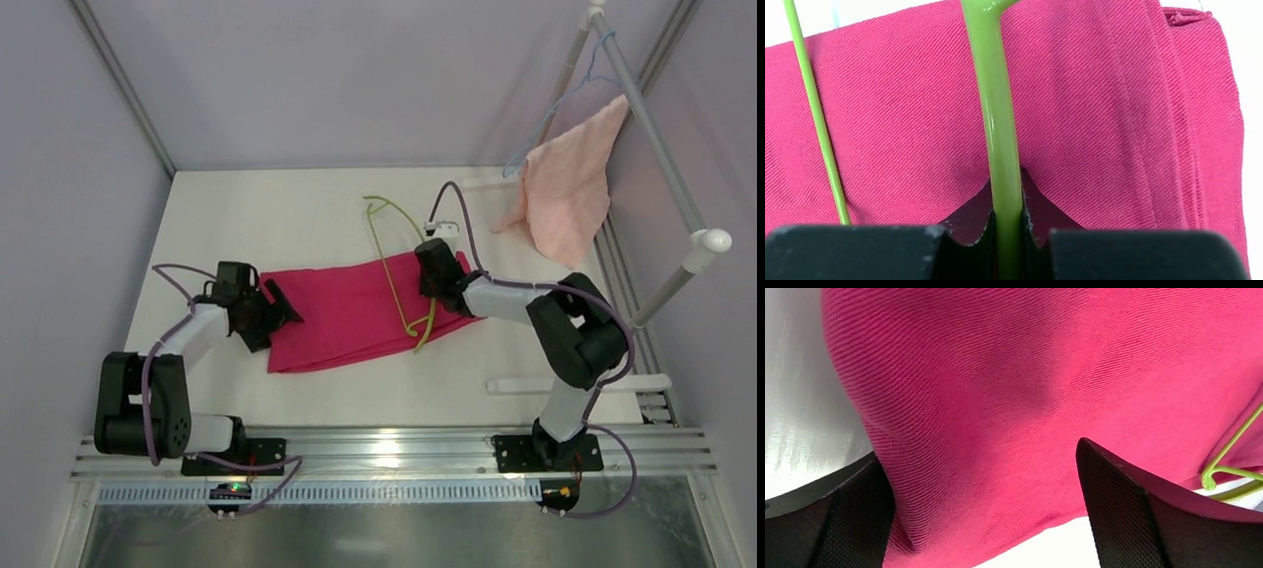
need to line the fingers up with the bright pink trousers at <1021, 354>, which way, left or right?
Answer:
Right.
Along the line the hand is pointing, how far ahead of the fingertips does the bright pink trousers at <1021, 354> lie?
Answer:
About 1.3 cm.
